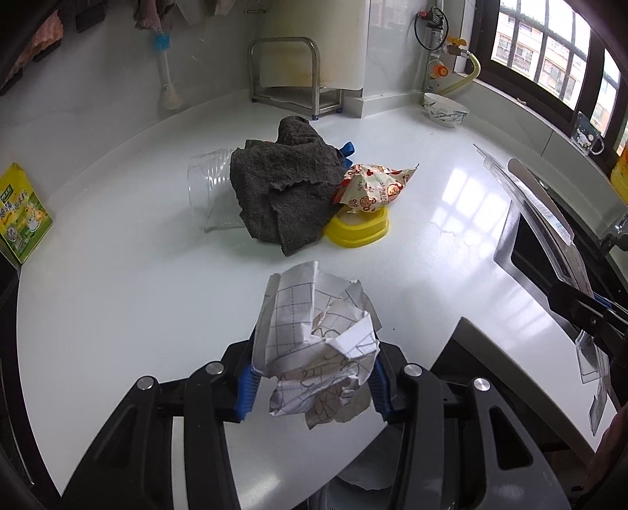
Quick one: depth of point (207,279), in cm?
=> approx. 19.8 cm
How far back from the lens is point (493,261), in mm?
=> approx. 218 mm
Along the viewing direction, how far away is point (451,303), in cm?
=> approx. 18.9 cm
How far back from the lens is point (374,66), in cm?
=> approx. 35.1 cm
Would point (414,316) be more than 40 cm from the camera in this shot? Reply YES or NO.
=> NO
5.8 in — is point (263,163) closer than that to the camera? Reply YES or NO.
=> NO
